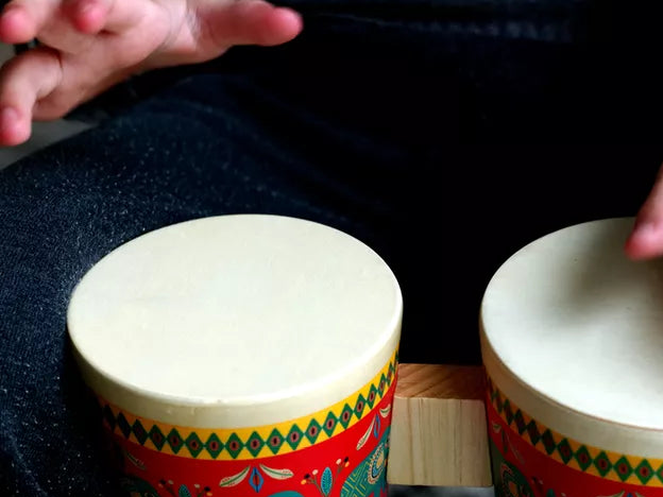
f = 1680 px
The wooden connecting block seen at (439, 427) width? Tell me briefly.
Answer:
Just about 38 mm.
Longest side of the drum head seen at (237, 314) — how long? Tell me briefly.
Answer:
Looks like 124 mm.
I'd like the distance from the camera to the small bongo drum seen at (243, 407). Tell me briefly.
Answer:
Roughly 588 mm from the viewpoint.
